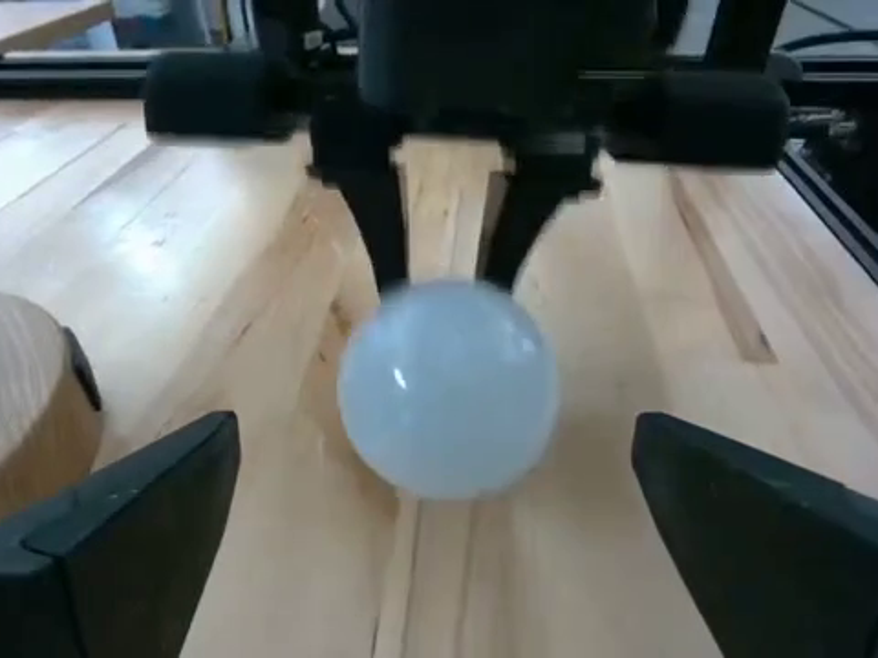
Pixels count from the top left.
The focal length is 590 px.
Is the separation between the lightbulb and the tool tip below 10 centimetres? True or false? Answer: true
